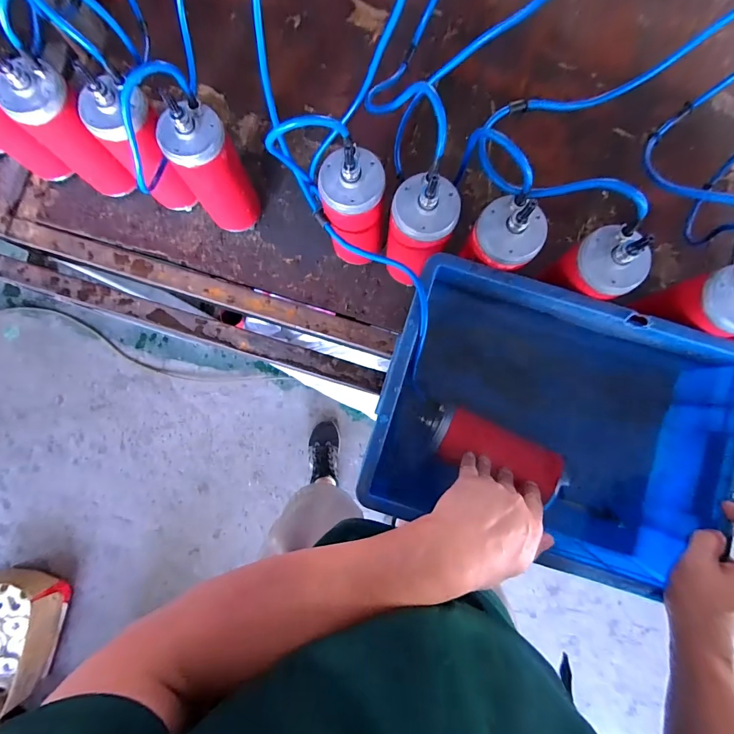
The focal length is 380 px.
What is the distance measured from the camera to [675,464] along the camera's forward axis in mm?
475

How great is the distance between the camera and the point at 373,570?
11.80 inches

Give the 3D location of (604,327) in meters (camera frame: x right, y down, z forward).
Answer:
(0.280, -0.047, 0.443)

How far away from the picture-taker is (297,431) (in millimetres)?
1335

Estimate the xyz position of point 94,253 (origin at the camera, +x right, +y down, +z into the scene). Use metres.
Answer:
(-0.420, -0.175, 0.578)

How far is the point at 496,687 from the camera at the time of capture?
246 millimetres

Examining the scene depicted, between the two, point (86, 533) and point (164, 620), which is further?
point (86, 533)

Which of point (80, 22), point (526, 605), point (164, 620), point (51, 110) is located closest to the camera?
point (164, 620)

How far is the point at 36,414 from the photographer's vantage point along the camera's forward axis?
4.355 ft

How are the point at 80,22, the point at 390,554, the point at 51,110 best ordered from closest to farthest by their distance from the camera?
the point at 390,554 < the point at 51,110 < the point at 80,22

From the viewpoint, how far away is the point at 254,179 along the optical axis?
1.909 ft

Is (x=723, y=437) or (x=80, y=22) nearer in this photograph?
(x=723, y=437)

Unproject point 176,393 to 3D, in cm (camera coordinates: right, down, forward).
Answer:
(-67.9, 9.5, 133.8)

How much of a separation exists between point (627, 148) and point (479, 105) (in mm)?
244

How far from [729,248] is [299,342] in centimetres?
100.7

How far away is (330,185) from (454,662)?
0.439 metres

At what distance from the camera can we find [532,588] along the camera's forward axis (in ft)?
4.181

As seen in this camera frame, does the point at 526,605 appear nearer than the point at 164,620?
No

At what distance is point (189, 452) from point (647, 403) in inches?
52.27

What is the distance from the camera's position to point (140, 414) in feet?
4.403

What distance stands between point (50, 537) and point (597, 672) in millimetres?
1907

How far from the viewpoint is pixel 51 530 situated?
130.4 centimetres

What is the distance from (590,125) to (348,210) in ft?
1.471
